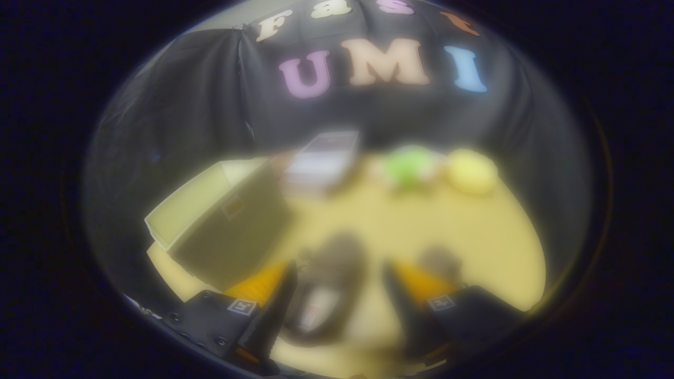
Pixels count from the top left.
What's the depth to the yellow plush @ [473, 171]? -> The yellow plush @ [473, 171] has a depth from the camera of 35.4 centimetres.
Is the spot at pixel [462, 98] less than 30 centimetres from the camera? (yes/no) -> no
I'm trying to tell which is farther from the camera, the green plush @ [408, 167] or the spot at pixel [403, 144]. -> Of the green plush @ [408, 167] and the spot at pixel [403, 144], the more distant from the viewpoint is the spot at pixel [403, 144].
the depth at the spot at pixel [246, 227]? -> The range from the camera to the spot at pixel [246, 227] is 27.1 centimetres.
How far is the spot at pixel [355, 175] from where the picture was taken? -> The camera is separated from the spot at pixel [355, 175] by 55.7 centimetres.
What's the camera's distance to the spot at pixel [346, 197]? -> The distance from the camera to the spot at pixel [346, 197] is 46.3 centimetres.
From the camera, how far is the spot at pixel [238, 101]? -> The distance from the camera to the spot at pixel [238, 101] is 78.8 centimetres.
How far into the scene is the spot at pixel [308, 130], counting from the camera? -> The spot at pixel [308, 130] appears at a camera distance of 90.5 centimetres.
